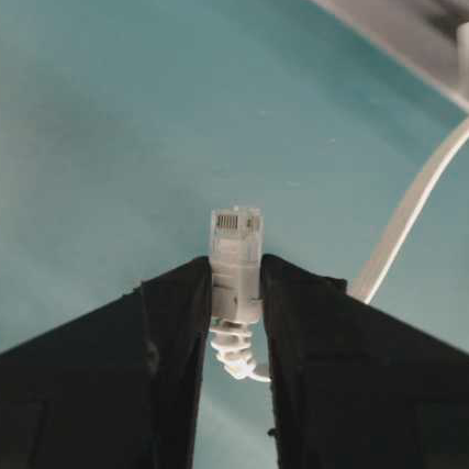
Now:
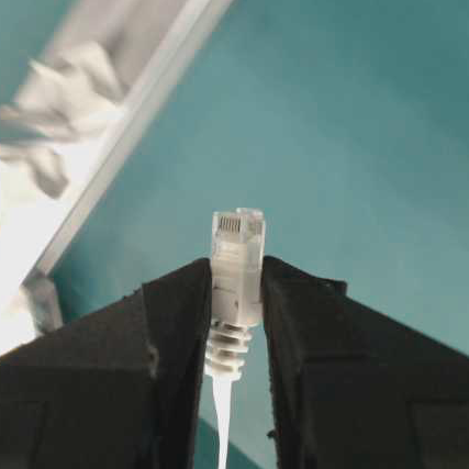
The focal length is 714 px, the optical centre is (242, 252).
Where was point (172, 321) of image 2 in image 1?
on the gripper
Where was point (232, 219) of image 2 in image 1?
moved
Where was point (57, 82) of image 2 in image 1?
out of view
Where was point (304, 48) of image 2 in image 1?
out of view
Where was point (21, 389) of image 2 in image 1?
on the gripper
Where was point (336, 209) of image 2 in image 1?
out of view
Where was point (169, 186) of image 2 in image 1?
out of view
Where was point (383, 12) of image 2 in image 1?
out of view
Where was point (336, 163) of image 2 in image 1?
out of view
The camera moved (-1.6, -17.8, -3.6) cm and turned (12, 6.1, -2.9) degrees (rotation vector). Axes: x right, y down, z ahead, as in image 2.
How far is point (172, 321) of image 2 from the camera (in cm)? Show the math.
In image 1: it moves with the camera, so can't triangulate
Depth ≈ 10.2 cm
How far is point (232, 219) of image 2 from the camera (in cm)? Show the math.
In image 1: it moved, so can't triangulate
Depth ≈ 15.9 cm
